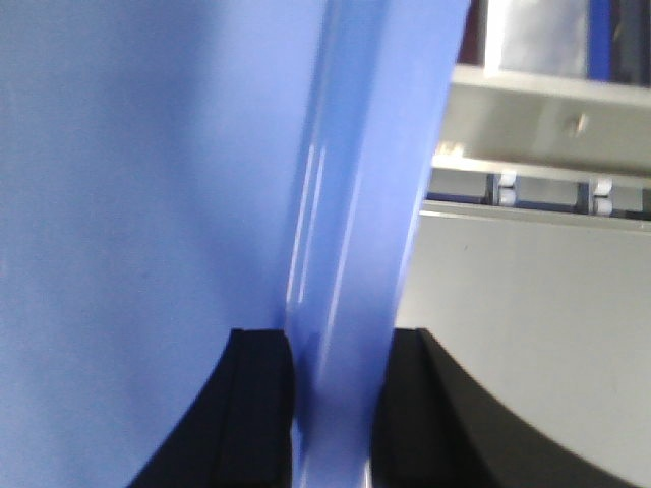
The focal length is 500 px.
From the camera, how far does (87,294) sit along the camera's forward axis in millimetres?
166

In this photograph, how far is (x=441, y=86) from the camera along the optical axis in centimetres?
9.1

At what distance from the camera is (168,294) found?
166 millimetres

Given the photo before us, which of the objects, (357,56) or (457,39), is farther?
(357,56)

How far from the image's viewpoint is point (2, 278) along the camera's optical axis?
6.22 inches

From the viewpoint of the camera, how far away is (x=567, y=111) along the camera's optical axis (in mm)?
217

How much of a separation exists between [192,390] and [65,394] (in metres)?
0.042

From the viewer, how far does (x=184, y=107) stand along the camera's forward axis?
164 millimetres

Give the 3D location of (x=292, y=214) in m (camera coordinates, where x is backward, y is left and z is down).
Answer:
(-0.163, 0.011, -0.004)

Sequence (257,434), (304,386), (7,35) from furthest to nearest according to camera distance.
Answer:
(7,35)
(304,386)
(257,434)

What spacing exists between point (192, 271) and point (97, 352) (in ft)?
0.135

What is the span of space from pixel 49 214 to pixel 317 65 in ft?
0.327

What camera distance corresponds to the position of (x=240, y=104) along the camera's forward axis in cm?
16.3

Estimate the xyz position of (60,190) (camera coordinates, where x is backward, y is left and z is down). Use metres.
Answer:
(-0.165, 0.086, -0.012)

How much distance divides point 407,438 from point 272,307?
0.095 meters

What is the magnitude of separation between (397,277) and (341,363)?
19 millimetres

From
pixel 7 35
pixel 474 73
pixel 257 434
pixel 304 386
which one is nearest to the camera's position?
pixel 257 434

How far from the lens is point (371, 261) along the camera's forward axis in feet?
0.311

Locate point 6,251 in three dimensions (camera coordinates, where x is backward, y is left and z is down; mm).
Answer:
(-163, 102, 8)

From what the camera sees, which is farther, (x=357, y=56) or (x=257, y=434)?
(x=357, y=56)

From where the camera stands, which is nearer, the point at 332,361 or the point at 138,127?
the point at 332,361

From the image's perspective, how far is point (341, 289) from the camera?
9.5 cm

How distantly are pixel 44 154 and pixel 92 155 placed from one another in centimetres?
1.6
